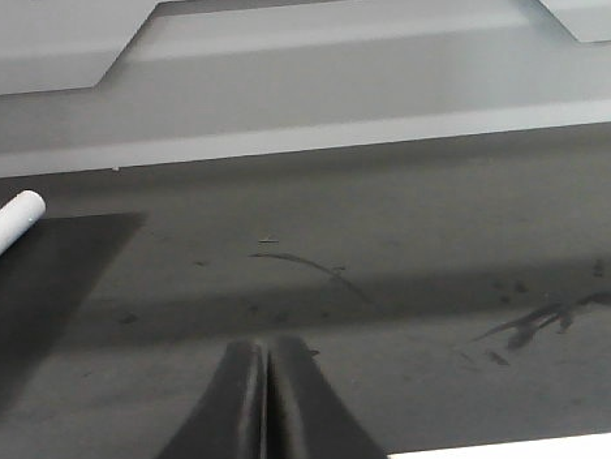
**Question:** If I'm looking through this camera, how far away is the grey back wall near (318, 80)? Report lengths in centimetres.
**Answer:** roughly 97.8cm

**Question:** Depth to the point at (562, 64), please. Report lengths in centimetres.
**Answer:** roughly 100.9cm

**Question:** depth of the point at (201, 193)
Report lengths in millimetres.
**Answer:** roughly 834mm

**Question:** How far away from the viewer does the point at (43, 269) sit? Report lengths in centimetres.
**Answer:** roughly 63.0cm

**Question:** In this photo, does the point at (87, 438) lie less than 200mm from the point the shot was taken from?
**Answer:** nope

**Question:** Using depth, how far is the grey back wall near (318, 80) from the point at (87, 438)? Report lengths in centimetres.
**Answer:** roughly 70.9cm

